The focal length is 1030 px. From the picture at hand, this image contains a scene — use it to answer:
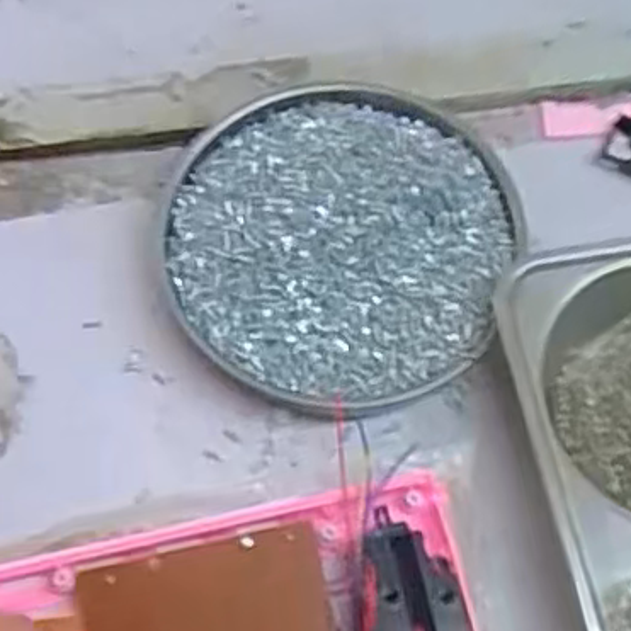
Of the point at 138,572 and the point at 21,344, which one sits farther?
the point at 21,344

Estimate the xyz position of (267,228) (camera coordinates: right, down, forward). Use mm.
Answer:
(-17, -32, 378)

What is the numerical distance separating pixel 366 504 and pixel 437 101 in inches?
7.14

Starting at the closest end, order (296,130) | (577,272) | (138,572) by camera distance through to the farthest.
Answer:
(138,572) < (577,272) < (296,130)

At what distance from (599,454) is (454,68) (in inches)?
6.82

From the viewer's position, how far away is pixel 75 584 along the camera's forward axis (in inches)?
12.37

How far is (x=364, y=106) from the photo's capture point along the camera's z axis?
0.407m

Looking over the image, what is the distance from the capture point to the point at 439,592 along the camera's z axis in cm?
29.6

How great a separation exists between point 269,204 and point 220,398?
7.3cm

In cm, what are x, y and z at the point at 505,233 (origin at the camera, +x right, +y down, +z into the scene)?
(7.2, -3.1, 38.2)

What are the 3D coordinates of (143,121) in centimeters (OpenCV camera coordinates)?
(-7.0, -7.9, 42.2)

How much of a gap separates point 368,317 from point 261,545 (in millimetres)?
95

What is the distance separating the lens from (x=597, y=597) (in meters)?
0.310

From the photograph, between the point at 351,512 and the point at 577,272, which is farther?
the point at 577,272

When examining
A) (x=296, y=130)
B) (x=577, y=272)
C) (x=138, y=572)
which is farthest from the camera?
(x=296, y=130)

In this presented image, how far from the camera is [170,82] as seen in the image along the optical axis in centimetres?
42.3

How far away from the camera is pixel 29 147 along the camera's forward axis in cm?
41.7

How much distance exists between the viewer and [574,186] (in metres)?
0.413

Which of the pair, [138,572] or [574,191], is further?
[574,191]

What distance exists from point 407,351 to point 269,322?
0.167 ft

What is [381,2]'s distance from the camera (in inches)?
19.26

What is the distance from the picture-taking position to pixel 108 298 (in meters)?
0.396
